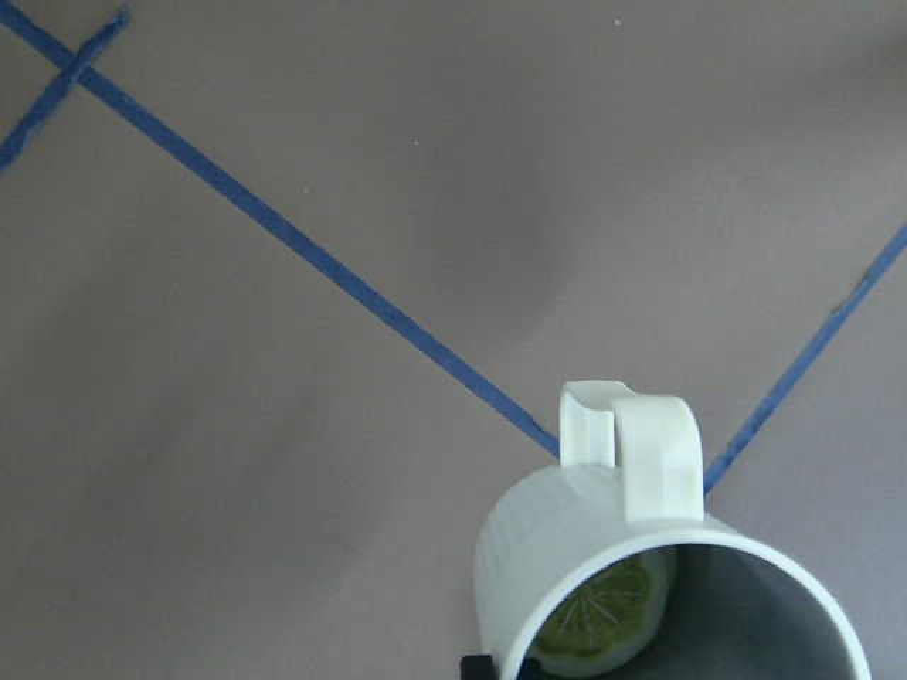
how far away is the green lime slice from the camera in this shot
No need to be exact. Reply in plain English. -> Approximately 21 cm.
